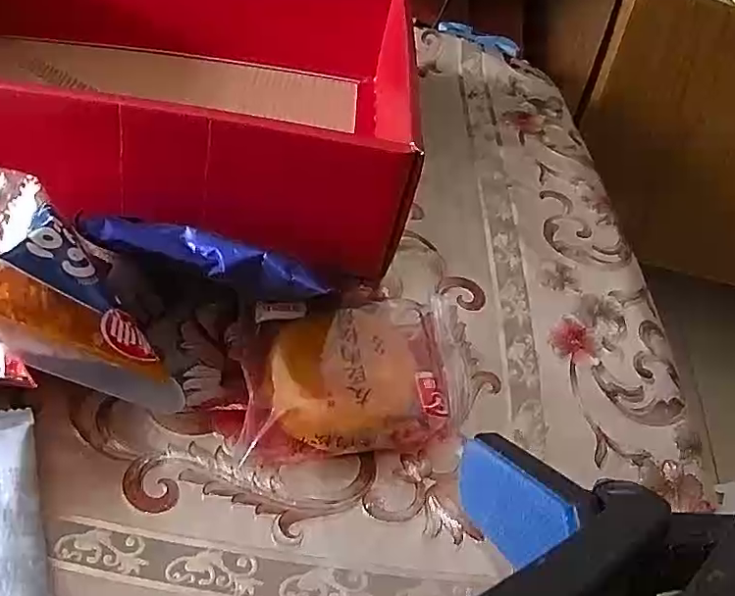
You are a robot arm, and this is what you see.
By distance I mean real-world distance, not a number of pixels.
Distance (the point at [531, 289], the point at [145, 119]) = 18.7 centimeters
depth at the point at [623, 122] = 51.3 centimeters
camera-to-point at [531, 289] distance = 33.5 centimeters
